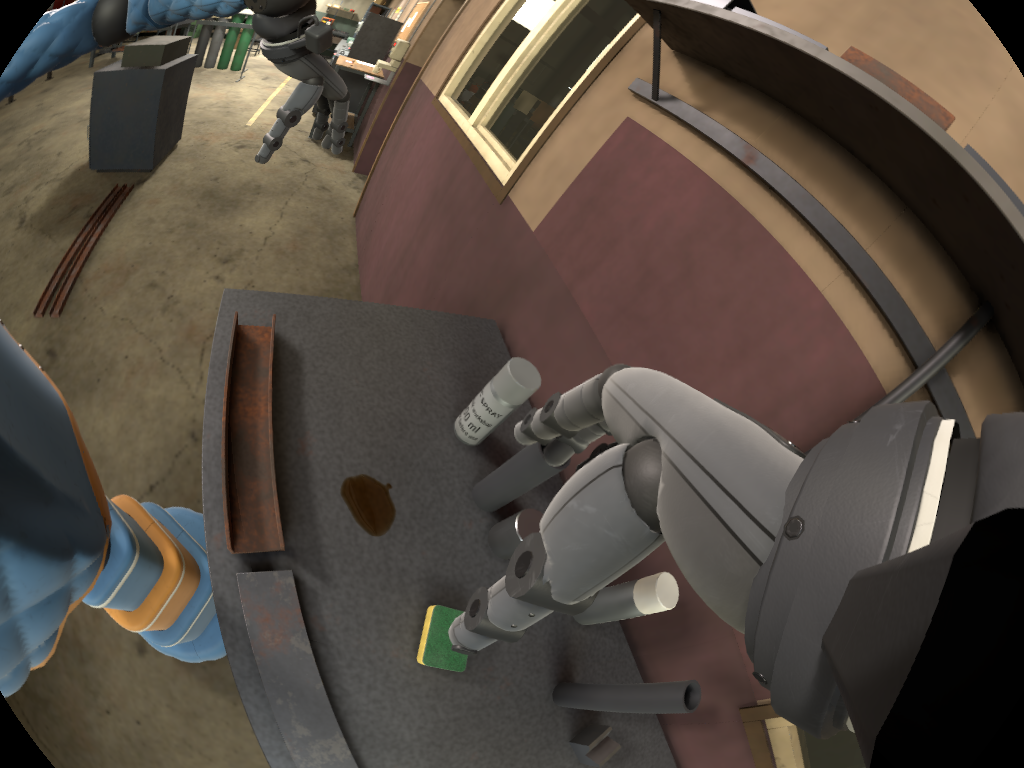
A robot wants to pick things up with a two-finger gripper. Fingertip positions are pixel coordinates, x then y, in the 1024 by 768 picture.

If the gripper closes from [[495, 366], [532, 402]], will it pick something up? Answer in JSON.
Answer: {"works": true}

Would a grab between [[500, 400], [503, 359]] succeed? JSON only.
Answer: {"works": true}

